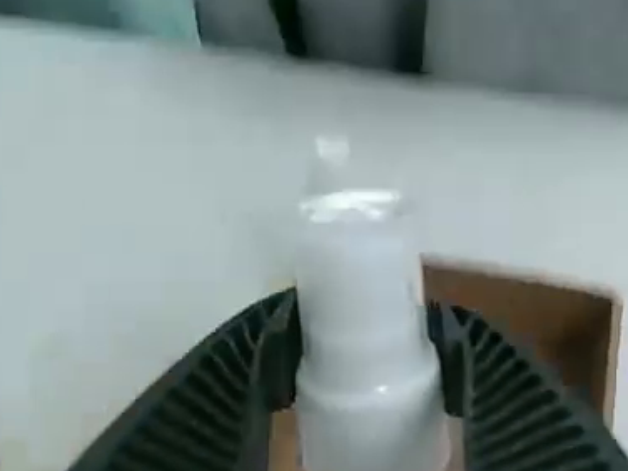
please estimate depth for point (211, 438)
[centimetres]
It's roughly 10.0cm from the lens.
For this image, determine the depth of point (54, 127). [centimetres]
I'd estimate 54.6cm.
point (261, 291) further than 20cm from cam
Yes
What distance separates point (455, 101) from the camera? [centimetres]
Roughly 51.6cm.
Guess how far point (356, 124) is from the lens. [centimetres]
Looks like 51.4cm.
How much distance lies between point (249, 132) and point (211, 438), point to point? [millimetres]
It comes to 433mm.
